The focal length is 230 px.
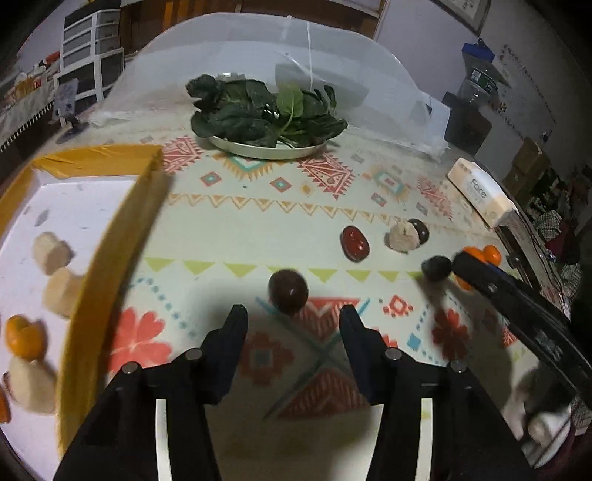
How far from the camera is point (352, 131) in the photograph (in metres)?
0.346

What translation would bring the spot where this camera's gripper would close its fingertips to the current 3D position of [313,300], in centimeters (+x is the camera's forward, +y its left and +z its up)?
(2.3, -1.3, 0.1)

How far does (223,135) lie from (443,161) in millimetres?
493

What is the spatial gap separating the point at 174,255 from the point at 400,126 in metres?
0.424

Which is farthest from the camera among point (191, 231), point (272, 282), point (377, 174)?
point (377, 174)

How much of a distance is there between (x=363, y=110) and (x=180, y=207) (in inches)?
13.53

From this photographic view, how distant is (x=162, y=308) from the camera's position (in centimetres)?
12.5

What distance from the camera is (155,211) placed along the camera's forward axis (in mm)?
164

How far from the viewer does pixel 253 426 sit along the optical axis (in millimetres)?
97

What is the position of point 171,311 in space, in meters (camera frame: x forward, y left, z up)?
(0.125, 0.077, -0.038)

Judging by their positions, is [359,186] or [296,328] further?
[359,186]

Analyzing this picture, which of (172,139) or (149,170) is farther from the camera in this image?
(172,139)

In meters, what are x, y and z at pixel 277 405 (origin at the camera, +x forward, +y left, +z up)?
(0.107, 0.009, -0.087)

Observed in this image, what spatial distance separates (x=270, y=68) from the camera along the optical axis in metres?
0.355

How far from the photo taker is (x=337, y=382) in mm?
122

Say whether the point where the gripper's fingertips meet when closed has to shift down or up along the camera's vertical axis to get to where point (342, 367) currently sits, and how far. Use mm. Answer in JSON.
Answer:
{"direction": "down", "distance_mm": 38}

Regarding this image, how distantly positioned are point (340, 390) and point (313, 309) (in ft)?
0.190

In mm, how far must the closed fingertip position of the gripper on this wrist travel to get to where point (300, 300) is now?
7

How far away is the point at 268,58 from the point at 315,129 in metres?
0.287

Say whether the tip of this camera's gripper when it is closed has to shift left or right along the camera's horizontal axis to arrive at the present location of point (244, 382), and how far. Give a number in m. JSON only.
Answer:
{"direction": "left", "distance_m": 0.028}

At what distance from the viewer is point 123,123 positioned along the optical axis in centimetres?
25.4

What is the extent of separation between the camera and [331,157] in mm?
278

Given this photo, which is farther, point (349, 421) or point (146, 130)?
point (146, 130)

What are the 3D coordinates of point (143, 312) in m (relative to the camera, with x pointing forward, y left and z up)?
(0.119, 0.096, -0.040)

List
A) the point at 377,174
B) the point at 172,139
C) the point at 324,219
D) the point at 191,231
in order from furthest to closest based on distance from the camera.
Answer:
the point at 377,174 > the point at 172,139 > the point at 324,219 > the point at 191,231

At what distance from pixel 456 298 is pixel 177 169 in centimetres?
31.6

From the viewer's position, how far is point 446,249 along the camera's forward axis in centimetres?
22.4
